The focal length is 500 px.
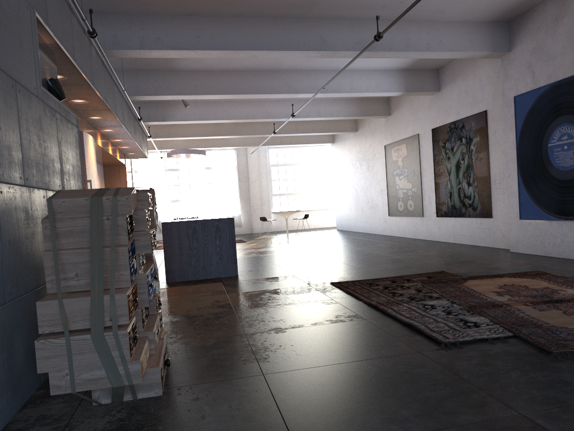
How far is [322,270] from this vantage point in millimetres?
8067

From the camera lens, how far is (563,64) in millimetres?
7375

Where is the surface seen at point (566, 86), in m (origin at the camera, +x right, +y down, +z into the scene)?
(3.82, -2.07, 7.33)

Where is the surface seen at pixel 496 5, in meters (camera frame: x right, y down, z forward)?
(2.92, -3.42, 7.69)

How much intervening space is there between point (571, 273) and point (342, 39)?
4778 millimetres

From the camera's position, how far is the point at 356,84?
430 inches

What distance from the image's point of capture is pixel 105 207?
2968 mm

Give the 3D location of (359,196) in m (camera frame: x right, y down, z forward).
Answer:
(1.78, -1.06, 17.38)

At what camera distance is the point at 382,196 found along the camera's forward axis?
1531 centimetres

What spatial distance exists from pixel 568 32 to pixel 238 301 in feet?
19.9

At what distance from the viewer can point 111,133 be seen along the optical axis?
9.66 m

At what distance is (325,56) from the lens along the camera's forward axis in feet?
26.6

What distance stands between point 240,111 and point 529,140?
25.1 ft

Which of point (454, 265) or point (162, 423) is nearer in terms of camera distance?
point (162, 423)

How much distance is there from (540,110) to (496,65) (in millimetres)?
1799

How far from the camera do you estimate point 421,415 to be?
2473 mm

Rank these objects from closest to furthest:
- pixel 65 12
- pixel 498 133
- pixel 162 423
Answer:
pixel 162 423
pixel 65 12
pixel 498 133

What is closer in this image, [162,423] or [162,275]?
[162,423]

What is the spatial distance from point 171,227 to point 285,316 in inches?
145

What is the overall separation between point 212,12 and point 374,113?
763 centimetres

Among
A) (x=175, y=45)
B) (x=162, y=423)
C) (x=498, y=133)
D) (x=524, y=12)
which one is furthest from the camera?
(x=498, y=133)

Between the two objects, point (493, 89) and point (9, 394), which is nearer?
point (9, 394)

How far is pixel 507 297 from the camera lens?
16.2 feet
